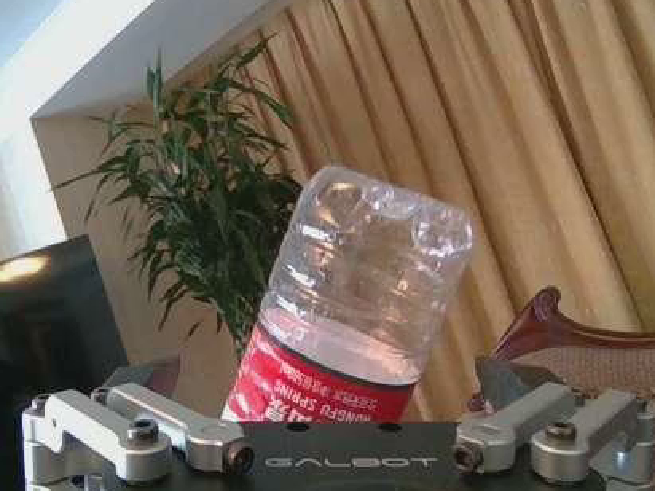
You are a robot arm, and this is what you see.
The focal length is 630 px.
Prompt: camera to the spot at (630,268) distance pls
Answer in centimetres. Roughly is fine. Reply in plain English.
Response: About 218 centimetres from the camera.

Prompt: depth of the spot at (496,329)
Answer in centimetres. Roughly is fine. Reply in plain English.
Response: 247 centimetres from the camera.

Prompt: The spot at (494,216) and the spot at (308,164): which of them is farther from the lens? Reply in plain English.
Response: The spot at (308,164) lies farther out.

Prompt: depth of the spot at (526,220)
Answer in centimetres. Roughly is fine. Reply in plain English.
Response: The depth is 235 centimetres.

